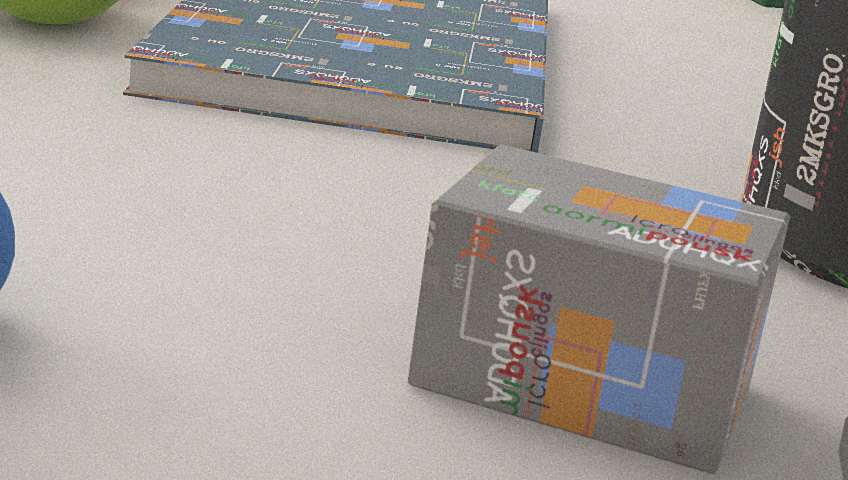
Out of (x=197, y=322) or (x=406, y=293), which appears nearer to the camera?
(x=197, y=322)

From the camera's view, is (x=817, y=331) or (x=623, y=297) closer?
(x=623, y=297)

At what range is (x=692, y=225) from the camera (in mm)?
311

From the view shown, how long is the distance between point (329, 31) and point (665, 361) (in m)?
0.268

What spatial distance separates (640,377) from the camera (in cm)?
30.3

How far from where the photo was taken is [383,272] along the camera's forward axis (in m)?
0.378

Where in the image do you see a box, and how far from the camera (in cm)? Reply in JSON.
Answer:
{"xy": [596, 303], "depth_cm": 30.1}

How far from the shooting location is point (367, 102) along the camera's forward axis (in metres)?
0.477

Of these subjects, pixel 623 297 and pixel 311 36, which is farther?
pixel 311 36

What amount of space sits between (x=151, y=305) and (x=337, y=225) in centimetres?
7.3

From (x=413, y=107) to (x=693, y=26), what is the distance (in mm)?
237

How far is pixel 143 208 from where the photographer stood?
1.301 ft

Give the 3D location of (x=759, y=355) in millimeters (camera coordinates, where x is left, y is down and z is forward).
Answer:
(-82, 28, 360)

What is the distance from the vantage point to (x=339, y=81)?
1.570 feet

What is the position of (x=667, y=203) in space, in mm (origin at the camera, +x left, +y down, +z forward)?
(-53, -8, 322)

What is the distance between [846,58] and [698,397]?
0.129 metres

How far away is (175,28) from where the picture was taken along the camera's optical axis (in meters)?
0.512

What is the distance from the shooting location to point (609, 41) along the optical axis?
62.5 centimetres
